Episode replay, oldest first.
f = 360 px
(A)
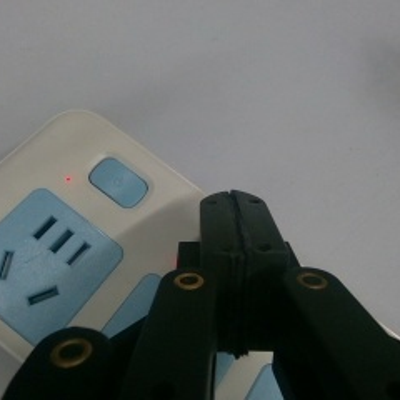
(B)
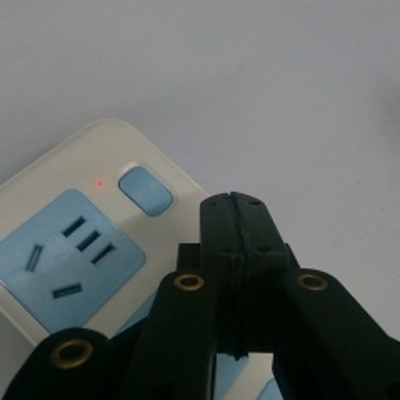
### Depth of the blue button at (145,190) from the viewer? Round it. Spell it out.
five inches

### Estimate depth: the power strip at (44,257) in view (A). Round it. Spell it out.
four inches

